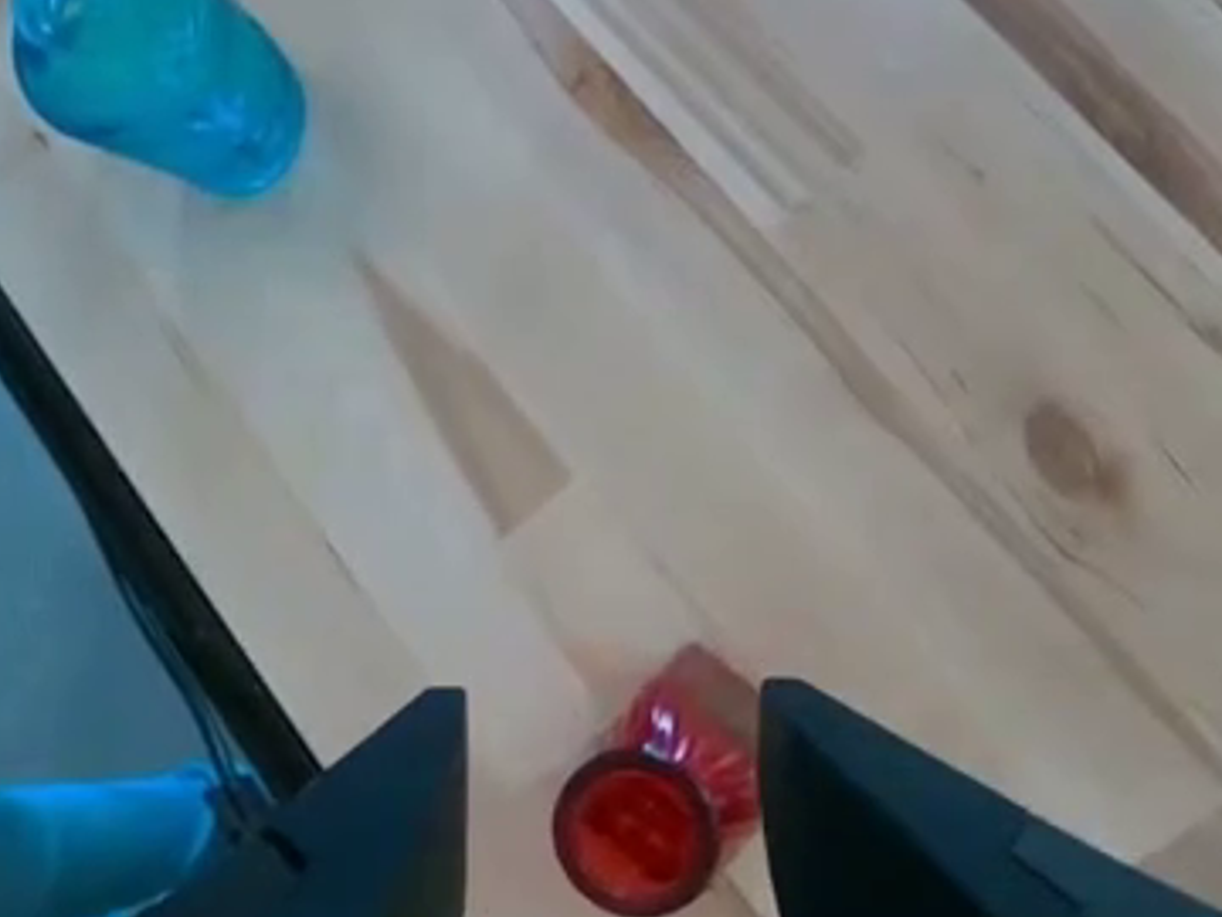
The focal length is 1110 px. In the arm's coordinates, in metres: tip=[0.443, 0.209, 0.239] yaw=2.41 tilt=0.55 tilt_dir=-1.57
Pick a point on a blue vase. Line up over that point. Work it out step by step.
Blue vase: pixel (154, 69)
Going straight down, the gripper lands at: (847, 631)
Error right in the image ≈ -0.188 m
Error up in the image ≈ 0.166 m
Image right, in the arm's axes = (cos(yaw), sin(yaw)) = (cos(2.41), sin(2.41)) = (-0.744, 0.668)
Image up, in the arm's axes = (-sin(yaw), cos(yaw)) = (-0.668, -0.744)
Move = error right × image right + error up × image up = -0.188 × (-0.744, 0.668) + 0.166 × (-0.668, -0.744) = (0.029, -0.249) m
Goal = tip + move = (0.443, 0.209) + (0.029, -0.249) = (0.472, -0.040) m
Length of the move = √(0.029² + (-0.249)²) = 0.251 m
Lined up to begin with (within 0.02 m)? 0.251 ≥ 0.02, so no
